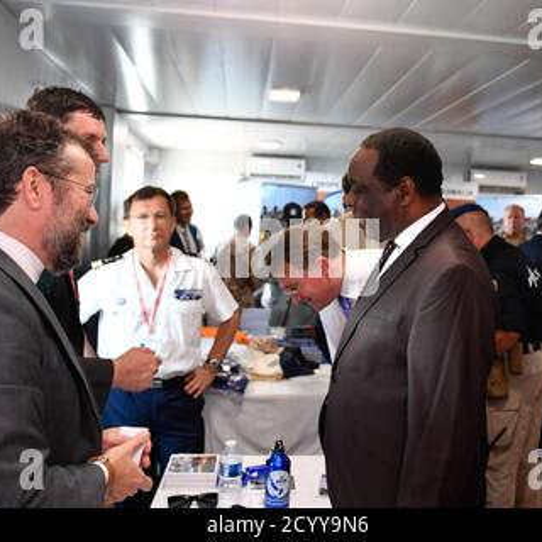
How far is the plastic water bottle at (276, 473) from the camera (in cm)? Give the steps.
Endpoints: (279, 439), (277, 507)
Real size: about 18.8 cm
Size in the image = sqrt((279 - 277)^2 + (507 - 439)^2) = 68 px
Focal length: about 530 px
Distance = focal length * real size / size in the image = 530 * 18.8 / 68 = 146.5 cm
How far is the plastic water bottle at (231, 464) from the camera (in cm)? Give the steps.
Endpoints: (231, 439), (230, 489)
Real size: about 14.9 cm
Size in the image = sqrt((231 - 230)^2 + (489 - 439)^2) = 50 px
Distance = focal length * real size / size in the image = 530 * 14.9 / 50 = 157.9 cm
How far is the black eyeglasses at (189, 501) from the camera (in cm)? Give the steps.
Endpoints: (167, 500), (218, 499)
Real size: about 14.0 cm
Size in the image = sqrt((218 - 167)^2 + (500 - 499)^2) = 51 px
Distance = focal length * real size / size in the image = 530 * 14.0 / 51 = 145.5 cm
